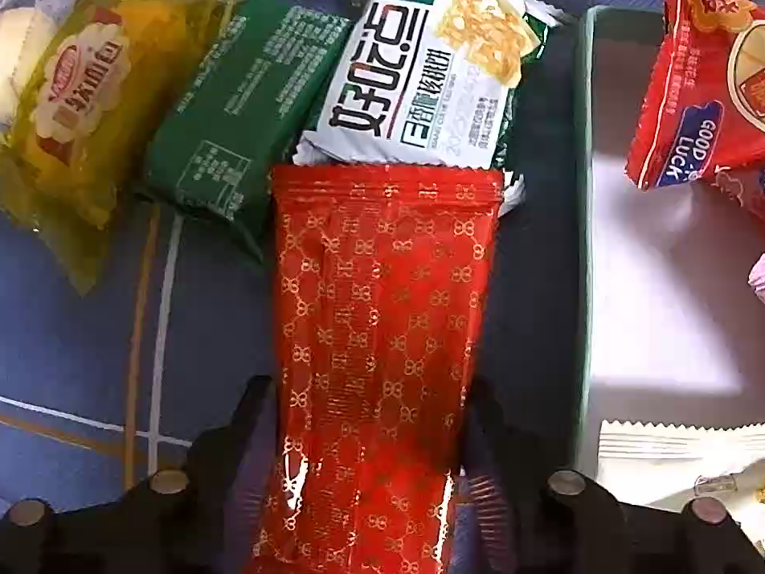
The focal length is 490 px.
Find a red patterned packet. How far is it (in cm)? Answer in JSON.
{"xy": [382, 252], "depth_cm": 11.5}
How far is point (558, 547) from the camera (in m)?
0.064
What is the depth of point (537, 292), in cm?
12.9
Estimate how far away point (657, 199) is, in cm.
12.5
